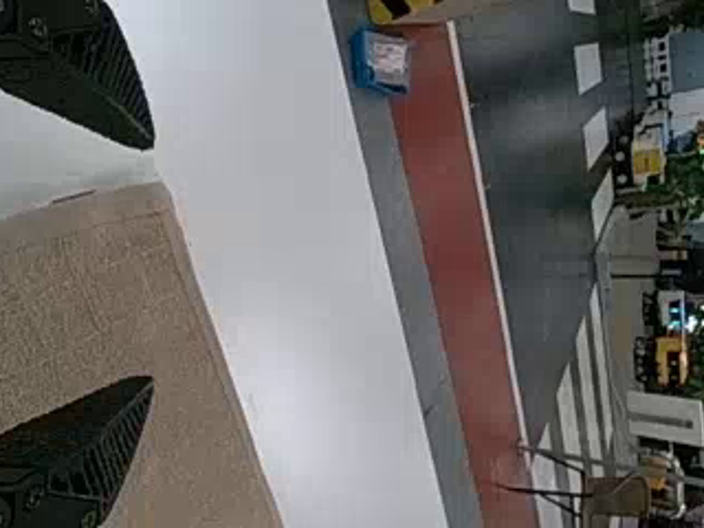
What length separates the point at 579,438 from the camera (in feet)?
16.263

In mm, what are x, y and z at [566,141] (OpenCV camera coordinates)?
(2306, -1316, 5160)

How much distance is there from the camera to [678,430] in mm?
6365

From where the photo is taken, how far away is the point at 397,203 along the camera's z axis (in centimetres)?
211.9

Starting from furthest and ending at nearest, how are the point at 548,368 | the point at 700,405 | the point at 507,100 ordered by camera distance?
the point at 700,405, the point at 548,368, the point at 507,100

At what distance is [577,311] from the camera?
5.197m

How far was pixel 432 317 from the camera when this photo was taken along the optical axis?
2360 mm

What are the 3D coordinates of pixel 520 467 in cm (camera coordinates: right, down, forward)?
(119.7, 145.0, 341.2)

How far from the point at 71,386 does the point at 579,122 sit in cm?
651.5

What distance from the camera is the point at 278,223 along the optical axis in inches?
14.88

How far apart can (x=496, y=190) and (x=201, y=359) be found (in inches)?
123.81

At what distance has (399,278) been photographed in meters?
2.105

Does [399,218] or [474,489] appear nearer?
[399,218]

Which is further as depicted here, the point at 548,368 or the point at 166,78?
the point at 548,368

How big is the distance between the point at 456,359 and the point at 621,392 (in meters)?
5.731

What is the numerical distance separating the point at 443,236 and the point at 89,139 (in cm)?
233.3

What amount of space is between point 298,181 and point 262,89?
0.077 meters

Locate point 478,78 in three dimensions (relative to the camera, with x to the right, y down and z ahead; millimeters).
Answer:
(803, -1184, 3036)

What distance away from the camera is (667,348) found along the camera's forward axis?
7.906 meters

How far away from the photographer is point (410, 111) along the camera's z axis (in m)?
2.257

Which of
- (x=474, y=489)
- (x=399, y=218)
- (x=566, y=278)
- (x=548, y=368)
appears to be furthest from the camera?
(x=566, y=278)

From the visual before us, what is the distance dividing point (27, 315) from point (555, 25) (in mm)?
5833

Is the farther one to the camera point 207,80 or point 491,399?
point 491,399
